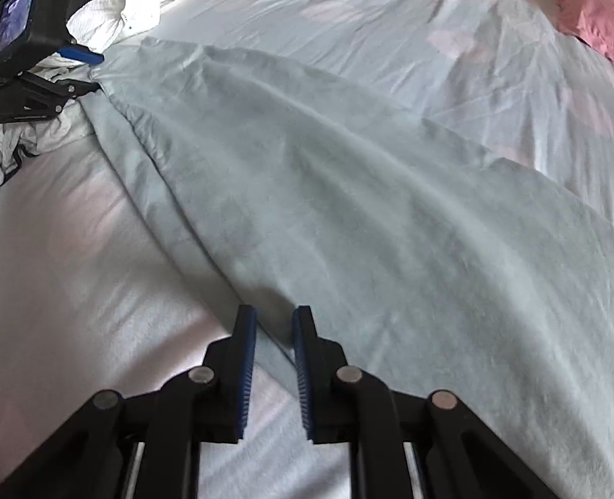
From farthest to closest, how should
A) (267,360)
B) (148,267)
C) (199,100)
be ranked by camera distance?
(199,100) → (148,267) → (267,360)

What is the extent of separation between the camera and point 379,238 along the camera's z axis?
15.3 centimetres

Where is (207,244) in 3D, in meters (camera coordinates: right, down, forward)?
(-0.052, -0.003, 0.161)

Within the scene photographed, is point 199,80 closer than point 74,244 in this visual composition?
No

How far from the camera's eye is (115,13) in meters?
0.335

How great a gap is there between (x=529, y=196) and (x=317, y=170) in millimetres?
129

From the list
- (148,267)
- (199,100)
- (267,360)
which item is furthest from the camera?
(199,100)

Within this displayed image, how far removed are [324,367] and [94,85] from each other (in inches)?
12.32

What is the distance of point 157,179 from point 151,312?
90 mm

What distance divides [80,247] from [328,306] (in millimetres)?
159

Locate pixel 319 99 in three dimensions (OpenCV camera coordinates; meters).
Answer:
(0.011, -0.103, 0.206)

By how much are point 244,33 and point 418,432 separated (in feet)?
1.173

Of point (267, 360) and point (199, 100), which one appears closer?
point (267, 360)

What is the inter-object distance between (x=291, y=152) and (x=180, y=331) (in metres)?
0.117

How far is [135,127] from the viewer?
21.8 cm

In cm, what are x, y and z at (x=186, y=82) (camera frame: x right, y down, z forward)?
(-10.4, -14.8, 24.2)

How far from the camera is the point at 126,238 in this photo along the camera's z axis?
16.9 centimetres

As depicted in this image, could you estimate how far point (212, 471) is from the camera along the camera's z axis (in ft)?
0.362

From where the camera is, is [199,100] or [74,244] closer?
[74,244]

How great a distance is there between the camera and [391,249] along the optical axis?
0.492 ft

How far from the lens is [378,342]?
131 mm

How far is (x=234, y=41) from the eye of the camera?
0.892ft

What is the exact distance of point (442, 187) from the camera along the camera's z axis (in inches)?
6.42
